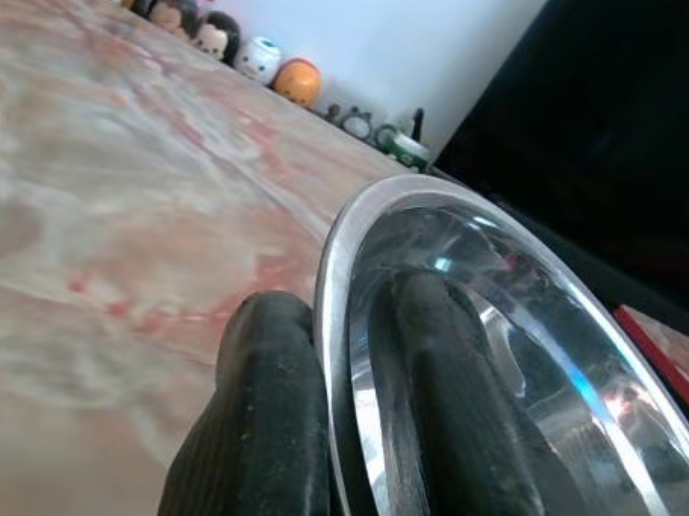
- Going by depth from the camera, is the spot at pixel (40, 298) the nearer one relative to the spot at pixel (53, 139)? (Y/N)
- Y.
- What's the distance to the spot at pixel (11, 31) from the camera position?
- Looks like 51.1 centimetres.
- Let me know the depth of the spot at pixel (209, 112).
- About 61.1 centimetres from the camera.
- Kindly provide the distance between the spot at pixel (40, 298) and the spot at pixel (0, 74).
- About 24.6 centimetres, straight-line.
- depth from camera for the spot at pixel (445, 248)
- About 16.0 centimetres from the camera.
